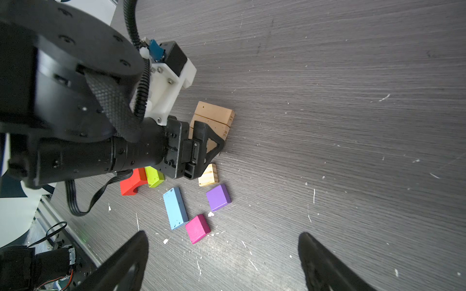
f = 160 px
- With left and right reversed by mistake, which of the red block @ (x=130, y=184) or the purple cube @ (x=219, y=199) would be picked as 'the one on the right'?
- the red block
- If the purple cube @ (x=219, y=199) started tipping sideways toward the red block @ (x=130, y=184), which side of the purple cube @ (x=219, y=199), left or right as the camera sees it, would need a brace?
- left
